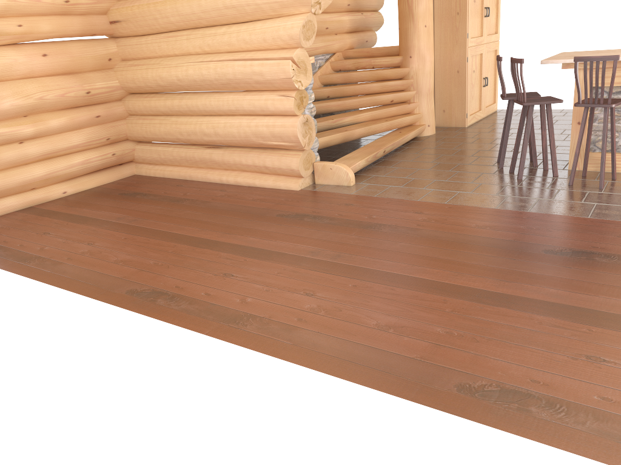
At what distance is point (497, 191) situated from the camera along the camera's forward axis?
5770 mm

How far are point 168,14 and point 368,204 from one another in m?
3.64

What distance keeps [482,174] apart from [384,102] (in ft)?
8.86

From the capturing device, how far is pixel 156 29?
7182 millimetres

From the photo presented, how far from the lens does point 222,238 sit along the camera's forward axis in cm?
517

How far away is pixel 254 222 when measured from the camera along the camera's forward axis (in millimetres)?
5528

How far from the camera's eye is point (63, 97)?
7.02 m

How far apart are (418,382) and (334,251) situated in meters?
1.92

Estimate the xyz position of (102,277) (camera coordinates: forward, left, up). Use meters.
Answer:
(4.54, 1.75, -0.38)

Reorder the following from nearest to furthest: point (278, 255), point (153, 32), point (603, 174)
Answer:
point (278, 255)
point (603, 174)
point (153, 32)

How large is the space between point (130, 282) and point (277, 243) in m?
1.32

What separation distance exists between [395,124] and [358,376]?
19.8 ft

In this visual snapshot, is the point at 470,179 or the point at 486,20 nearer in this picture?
the point at 470,179

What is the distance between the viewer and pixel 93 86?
24.1ft

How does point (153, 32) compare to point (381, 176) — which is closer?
point (381, 176)

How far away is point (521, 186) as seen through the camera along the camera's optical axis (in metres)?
5.85

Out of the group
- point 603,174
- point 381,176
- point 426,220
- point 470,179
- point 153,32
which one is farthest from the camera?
point 153,32

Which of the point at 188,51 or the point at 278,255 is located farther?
the point at 188,51

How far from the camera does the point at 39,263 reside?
16.4ft

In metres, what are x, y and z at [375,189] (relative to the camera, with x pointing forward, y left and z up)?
(6.27, -0.76, 0.51)

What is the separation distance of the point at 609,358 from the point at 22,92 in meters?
6.78

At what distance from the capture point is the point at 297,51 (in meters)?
6.06

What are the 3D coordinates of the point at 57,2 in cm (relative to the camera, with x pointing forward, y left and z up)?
(681, 321, 291)
